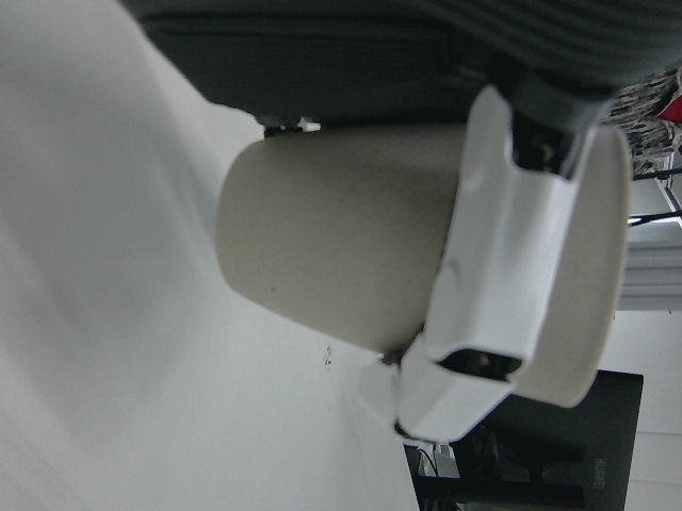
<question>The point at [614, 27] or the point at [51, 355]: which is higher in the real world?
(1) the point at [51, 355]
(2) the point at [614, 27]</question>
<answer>(2) the point at [614, 27]</answer>
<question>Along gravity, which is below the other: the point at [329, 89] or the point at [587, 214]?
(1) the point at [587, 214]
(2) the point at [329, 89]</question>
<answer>(2) the point at [329, 89]</answer>
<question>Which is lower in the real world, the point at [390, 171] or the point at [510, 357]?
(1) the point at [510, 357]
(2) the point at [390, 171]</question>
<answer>(2) the point at [390, 171]</answer>
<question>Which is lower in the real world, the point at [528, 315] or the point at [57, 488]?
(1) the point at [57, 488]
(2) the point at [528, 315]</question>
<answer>(1) the point at [57, 488]</answer>
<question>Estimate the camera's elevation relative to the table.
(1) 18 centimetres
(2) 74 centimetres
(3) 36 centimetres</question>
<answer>(1) 18 centimetres</answer>
